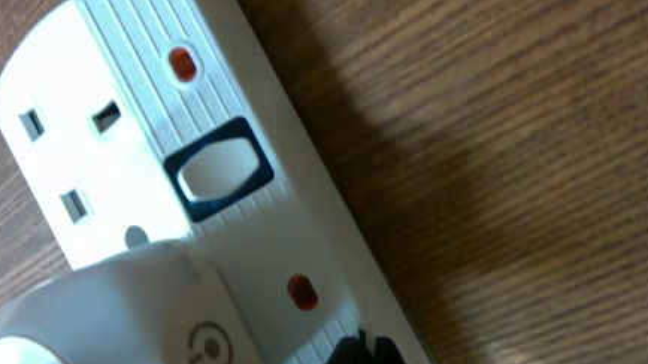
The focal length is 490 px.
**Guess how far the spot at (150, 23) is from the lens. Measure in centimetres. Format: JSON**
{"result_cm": 10.7}

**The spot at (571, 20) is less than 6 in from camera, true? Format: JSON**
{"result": true}

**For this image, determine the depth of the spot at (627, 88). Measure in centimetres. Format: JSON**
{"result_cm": 8.6}

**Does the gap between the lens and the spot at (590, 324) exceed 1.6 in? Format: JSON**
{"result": true}

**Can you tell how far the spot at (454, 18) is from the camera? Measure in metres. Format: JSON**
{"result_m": 0.098}

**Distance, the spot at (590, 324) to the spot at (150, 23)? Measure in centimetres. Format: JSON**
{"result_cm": 11.3}

